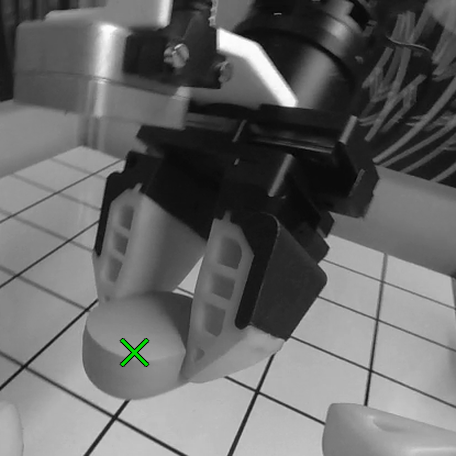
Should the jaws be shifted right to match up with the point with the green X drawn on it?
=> no
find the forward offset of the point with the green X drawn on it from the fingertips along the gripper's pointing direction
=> approx. 5.6 cm
